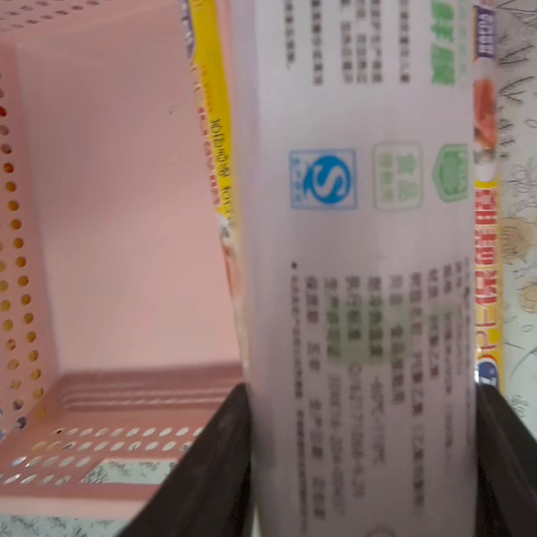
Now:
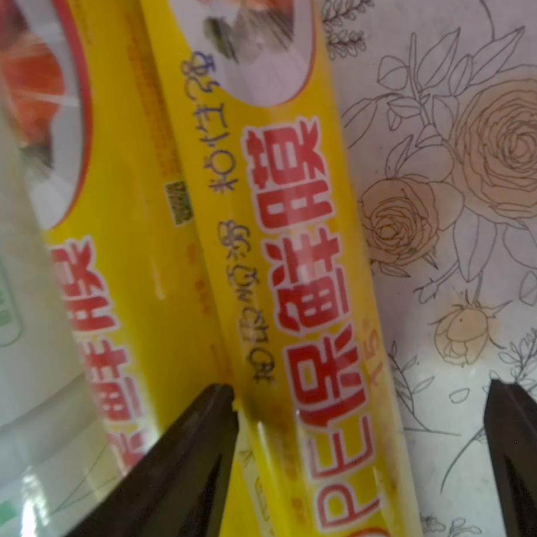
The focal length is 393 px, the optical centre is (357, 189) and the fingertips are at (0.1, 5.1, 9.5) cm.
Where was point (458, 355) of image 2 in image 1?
[529, 307]
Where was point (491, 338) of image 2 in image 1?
out of view
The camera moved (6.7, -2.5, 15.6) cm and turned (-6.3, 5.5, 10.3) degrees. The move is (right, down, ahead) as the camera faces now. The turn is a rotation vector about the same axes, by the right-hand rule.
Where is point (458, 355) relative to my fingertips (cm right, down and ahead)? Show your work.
Same point in image 1: (529, 307)
Lens distortion: small
Without the rotation = (529, 307) rotated by (6.3, -5.5, -10.3) degrees = (496, 231)
Disparity in y = 231 − 355 = -124 px
Pixels from centre = 231 − 189 = 42 px
Depth = (focal length × move down − pixels from centre × move ahead) ÷ disparity = (393 × (-2.5) − 42 × 15.6) ÷ (-124) = (-982.5 − 655.2) ÷ (-124) = -1637.7 ÷ (-124) = 13.2 cm
Right of the camera ≈ 3.4 cm
Down from the camera ≈ 5.2 cm
From the fingertips = (right, down, depth) − fingertips = (3.4, 5.2, 13.2) − (0.1, 5.1, 9.5) = (3.3, 0.1, 3.7) cm
Between the fingers? no
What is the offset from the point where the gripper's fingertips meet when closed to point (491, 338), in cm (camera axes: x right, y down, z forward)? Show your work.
Same point in image 1: out of view, so can't triangulate
Estimated depth ≈ 12.5 cm
Right of the camera ≈ 4.3 cm
Down from the camera ≈ 4.4 cm
From the fingertips = (right, down, depth) − fingertips = (4.3, 4.4, 12.5) − (0.1, 5.1, 9.5) = (4.2, -0.7, 3.0) cm
Between the fingers? no
